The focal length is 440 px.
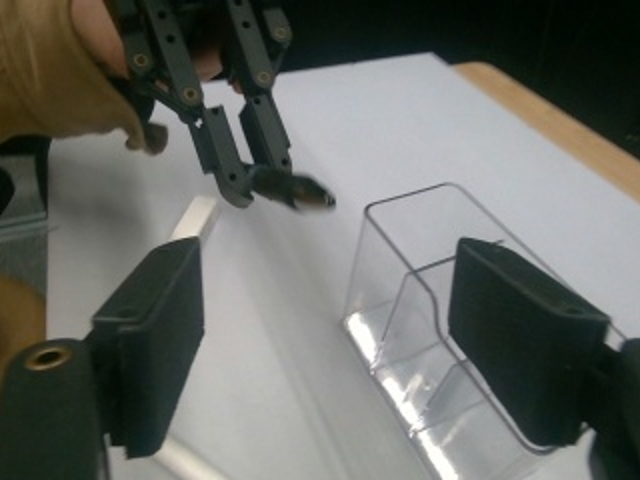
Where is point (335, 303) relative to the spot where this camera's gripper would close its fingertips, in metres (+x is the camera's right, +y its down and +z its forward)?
(0.011, 0.038, 0.196)

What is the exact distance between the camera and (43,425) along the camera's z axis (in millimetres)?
48

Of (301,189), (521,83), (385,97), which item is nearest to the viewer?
(301,189)

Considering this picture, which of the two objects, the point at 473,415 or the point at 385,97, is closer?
the point at 473,415

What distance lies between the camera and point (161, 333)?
0.223 feet

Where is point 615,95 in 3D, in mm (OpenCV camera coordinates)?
(994, -492, 1556)

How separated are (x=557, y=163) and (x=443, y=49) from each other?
38.66 inches

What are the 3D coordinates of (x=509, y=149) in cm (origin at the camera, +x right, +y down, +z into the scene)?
(19.7, -9.6, 47.5)

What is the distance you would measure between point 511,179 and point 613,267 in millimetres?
119

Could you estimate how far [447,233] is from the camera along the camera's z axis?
0.848ft

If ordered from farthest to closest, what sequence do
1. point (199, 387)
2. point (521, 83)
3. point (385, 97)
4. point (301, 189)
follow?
point (521, 83)
point (385, 97)
point (199, 387)
point (301, 189)

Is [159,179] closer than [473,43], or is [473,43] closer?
[159,179]

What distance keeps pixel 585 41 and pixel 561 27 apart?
0.343ft

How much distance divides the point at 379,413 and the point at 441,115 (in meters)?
0.37

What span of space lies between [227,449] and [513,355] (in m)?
0.19

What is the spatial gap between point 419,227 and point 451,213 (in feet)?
0.06

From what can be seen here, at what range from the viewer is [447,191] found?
0.25m

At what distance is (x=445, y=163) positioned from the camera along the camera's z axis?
1.463 feet

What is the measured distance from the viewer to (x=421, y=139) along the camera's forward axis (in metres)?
0.47

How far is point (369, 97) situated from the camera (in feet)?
1.73

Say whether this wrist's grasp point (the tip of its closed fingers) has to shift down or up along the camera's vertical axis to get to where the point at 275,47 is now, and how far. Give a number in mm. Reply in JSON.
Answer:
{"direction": "up", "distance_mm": 96}

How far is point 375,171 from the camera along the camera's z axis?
16.73 inches

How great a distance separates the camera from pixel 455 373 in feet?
0.62

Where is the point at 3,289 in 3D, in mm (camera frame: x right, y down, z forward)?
(-246, 38, 316)

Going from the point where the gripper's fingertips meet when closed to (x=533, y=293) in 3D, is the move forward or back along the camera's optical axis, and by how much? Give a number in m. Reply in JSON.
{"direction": "back", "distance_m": 0.034}

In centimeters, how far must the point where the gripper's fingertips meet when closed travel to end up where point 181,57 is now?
12.6

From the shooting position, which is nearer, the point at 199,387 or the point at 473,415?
the point at 473,415
